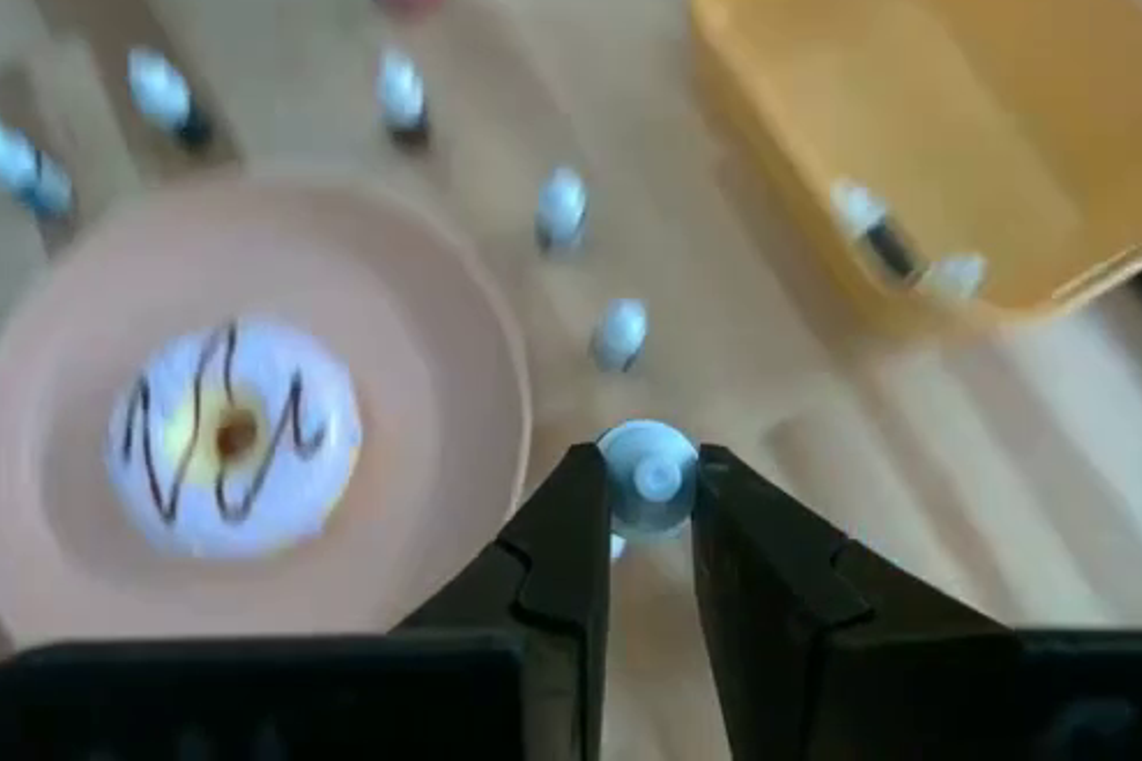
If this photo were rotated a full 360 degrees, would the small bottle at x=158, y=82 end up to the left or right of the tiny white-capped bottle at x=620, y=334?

Left

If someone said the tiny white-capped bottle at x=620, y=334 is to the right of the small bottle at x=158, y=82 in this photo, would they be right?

Yes

